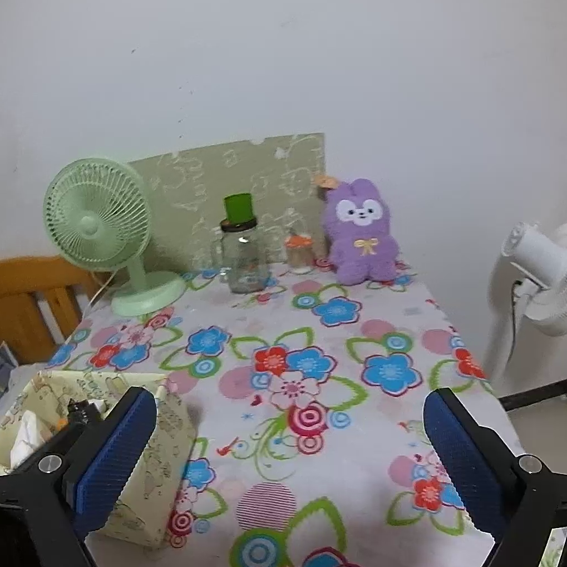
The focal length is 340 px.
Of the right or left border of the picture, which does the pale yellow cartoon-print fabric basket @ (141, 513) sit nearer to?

left

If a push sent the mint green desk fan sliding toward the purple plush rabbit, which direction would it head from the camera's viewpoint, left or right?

right

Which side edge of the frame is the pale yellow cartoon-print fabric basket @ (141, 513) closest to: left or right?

left

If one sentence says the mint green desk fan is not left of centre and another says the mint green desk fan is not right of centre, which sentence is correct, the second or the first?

the second

